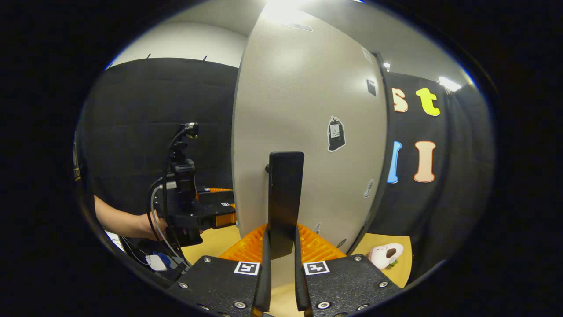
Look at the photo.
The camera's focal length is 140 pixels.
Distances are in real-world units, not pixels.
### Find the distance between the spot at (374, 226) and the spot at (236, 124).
39.8 inches

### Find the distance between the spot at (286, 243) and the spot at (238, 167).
3.5 inches

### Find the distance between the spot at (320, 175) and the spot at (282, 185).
2.6 inches

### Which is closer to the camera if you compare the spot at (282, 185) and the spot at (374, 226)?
The spot at (282, 185)

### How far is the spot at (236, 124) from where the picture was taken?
3.9 inches

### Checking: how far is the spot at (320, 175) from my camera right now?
6.0 inches

